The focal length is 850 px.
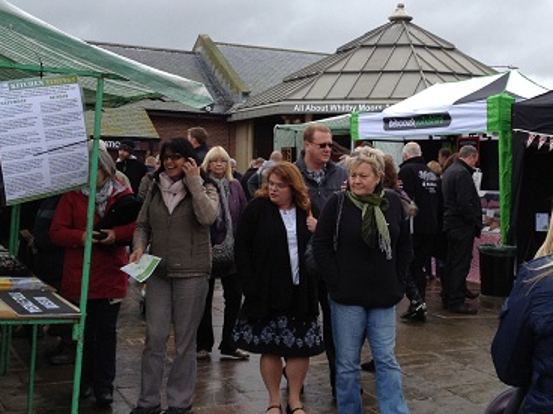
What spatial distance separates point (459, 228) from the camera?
30.3 ft

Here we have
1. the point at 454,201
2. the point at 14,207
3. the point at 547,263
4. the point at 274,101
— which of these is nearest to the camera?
the point at 547,263

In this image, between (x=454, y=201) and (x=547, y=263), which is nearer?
(x=547, y=263)

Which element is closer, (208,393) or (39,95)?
(39,95)

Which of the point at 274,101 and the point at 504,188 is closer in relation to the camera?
the point at 504,188

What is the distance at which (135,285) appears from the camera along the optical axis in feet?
37.1

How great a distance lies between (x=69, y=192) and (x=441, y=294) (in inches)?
233

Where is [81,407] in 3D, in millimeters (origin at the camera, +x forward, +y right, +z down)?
(5641, -1237, 1282)

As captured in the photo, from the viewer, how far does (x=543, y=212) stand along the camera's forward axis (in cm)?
1053

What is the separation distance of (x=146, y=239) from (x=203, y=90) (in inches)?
38.9

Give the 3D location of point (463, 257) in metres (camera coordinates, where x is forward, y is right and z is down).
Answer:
(9.37, 2.09, 0.56)

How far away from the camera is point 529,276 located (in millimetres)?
2202

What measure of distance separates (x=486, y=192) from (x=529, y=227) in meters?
2.00

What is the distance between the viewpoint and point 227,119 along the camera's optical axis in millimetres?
29978

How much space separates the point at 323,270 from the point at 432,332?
376 centimetres

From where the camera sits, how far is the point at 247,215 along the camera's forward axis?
516 centimetres

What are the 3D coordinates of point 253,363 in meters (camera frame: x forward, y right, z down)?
(6.85, -0.18, 1.25)

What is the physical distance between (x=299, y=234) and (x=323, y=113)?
18.6m

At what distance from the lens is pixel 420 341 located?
7732 millimetres

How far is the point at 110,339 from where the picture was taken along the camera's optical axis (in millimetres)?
5568

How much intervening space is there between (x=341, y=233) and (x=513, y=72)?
8.95 metres

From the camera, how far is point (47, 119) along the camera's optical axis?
13.8 feet

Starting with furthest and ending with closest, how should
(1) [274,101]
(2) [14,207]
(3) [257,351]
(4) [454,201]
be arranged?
(1) [274,101] > (4) [454,201] > (2) [14,207] > (3) [257,351]
